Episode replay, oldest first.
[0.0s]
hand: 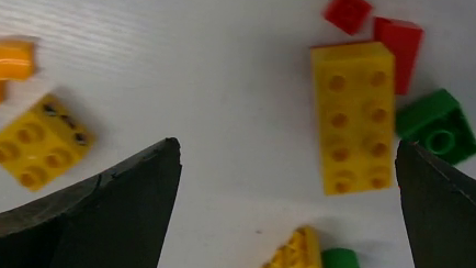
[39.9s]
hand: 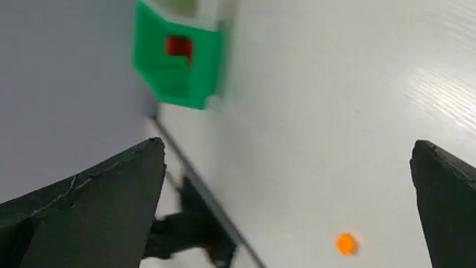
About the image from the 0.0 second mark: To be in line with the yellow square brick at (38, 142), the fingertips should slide 0.11 meters left.
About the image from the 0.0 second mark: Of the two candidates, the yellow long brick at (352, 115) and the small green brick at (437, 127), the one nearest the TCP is the yellow long brick.
